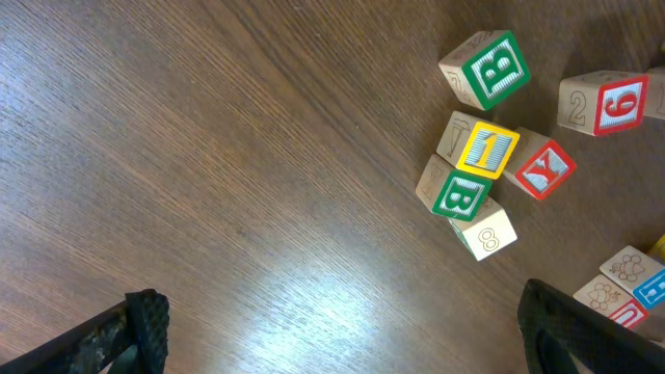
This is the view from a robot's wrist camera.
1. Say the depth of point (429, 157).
Roughly 22.5 cm from the viewpoint.
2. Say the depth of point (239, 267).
Roughly 24.6 cm from the viewpoint.
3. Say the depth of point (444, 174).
Roughly 20.4 cm from the viewpoint.
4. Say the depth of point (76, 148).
Roughly 19.9 cm from the viewpoint.
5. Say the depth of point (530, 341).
Roughly 8.2 cm from the viewpoint.
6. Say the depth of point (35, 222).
Roughly 21.6 cm from the viewpoint.
